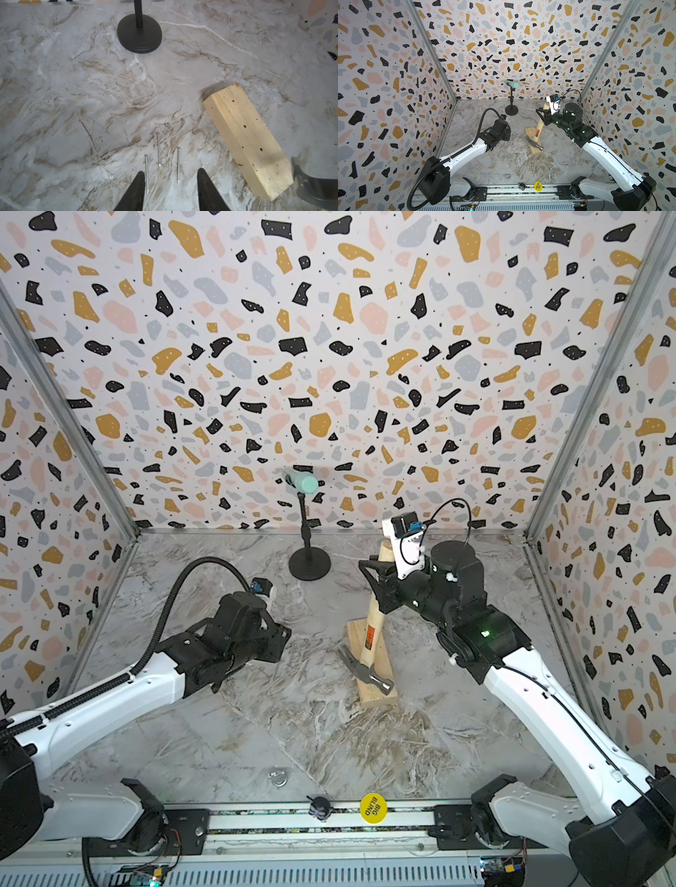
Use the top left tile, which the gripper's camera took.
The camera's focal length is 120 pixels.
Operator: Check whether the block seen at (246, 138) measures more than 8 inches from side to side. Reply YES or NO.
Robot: NO
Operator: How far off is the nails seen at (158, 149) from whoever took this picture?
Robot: About 9.1 inches.
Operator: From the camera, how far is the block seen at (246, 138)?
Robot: 8.8 inches from the camera.
